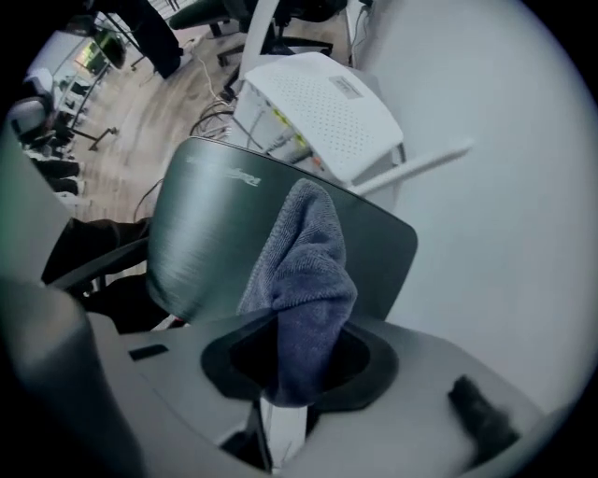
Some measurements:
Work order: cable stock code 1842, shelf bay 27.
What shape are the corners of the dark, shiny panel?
The panel's corners are rounded.
Estimate how far from the lens the point located at [206, 224] is. (in cm) Round it.
10
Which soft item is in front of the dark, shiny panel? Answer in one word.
Cloth
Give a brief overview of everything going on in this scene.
A gripper holds a fuzzy grey-blue cloth in front of a dark, shiny panel with rounded corners. Behind the panel is a white networking device with an antenna and cables, beside a pale wall. In the background are office chairs and more cables on a wood-look floor.
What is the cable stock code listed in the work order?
The cable stock code is 1842.
